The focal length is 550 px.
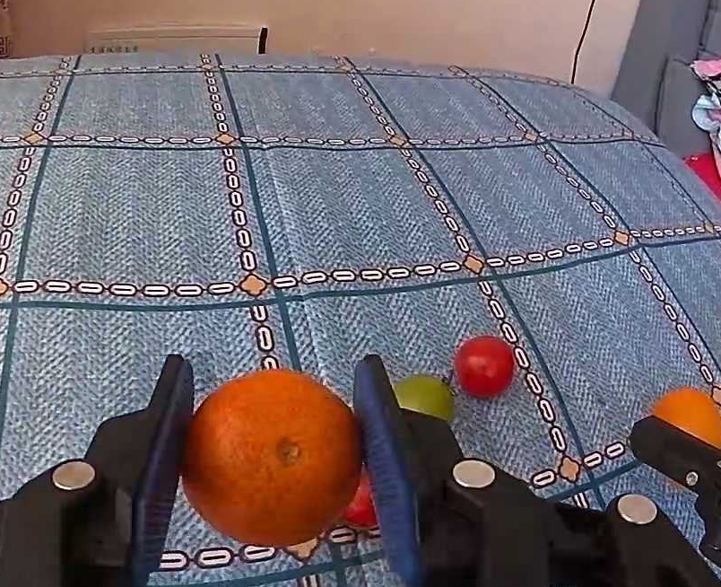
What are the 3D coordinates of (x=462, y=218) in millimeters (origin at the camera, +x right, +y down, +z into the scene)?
(65, -46, 342)

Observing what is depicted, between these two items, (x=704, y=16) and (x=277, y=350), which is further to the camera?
(x=704, y=16)

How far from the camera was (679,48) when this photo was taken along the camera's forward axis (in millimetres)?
1351

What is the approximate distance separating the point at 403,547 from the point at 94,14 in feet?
4.132

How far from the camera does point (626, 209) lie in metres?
0.383

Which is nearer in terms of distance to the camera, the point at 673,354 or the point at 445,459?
the point at 445,459

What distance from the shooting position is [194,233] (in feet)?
0.928

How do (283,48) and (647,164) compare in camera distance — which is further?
(283,48)

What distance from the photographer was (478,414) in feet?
0.815

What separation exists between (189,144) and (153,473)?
0.297 m

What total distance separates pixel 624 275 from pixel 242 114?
0.950 feet

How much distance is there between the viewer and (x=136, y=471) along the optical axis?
7.7 centimetres

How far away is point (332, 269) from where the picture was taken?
287 millimetres

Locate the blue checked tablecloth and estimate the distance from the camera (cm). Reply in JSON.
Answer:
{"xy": [133, 203], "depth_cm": 28.5}

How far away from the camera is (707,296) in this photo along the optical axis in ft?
1.119

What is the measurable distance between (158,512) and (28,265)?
20.8 centimetres

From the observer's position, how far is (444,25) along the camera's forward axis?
1.269 m

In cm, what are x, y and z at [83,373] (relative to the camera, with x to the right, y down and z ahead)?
(-11.4, 3.6, 20.9)

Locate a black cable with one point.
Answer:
(590,5)
